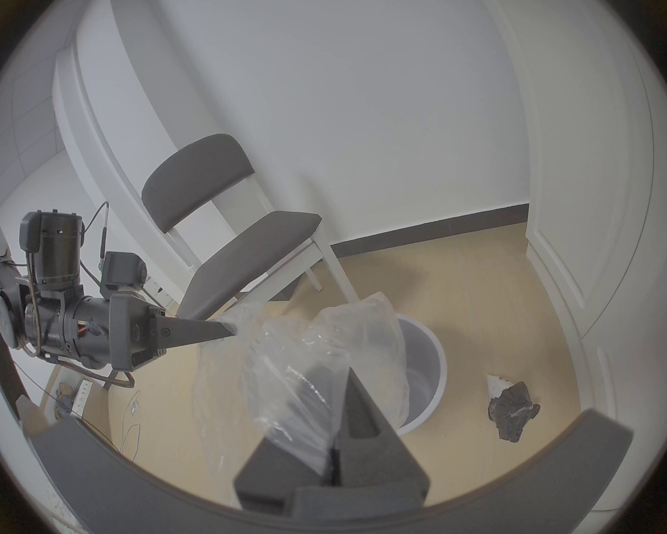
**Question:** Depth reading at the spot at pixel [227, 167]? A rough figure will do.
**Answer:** 531 mm.

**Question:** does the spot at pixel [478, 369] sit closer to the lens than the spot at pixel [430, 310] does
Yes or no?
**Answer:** Yes.

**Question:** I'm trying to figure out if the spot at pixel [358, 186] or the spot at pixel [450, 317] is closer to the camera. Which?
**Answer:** The spot at pixel [450, 317].

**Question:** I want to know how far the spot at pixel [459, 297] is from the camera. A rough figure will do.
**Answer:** 554 mm.

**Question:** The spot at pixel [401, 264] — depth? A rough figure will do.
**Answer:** 797 mm.

